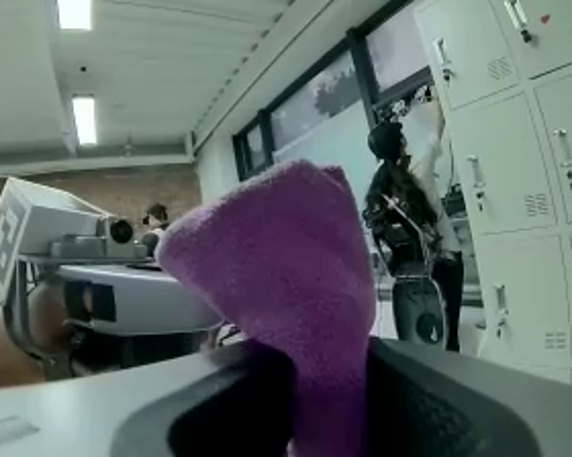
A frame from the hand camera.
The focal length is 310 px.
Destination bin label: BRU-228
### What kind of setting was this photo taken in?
An indoor room with lockers

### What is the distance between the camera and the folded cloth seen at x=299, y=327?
0.09 meters

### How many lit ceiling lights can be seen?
There are two lit ceiling lights.

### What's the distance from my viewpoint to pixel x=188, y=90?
3.22 meters

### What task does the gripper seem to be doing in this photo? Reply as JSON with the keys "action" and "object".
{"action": "holding up", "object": "purple cloth"}

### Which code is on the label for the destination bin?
The destination bin's label reads BRU-228.

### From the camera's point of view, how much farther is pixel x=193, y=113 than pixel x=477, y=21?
3.05 meters

